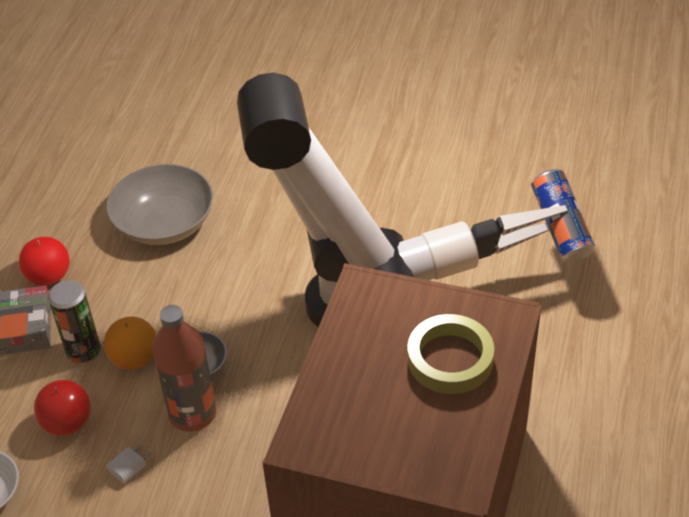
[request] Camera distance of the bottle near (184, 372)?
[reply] Looks like 166cm.
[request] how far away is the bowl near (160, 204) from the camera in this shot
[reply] It's roughly 207cm from the lens.
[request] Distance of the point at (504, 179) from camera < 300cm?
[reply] Yes
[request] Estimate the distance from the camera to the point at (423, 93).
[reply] Roughly 225cm.
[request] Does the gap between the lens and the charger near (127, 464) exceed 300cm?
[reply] No
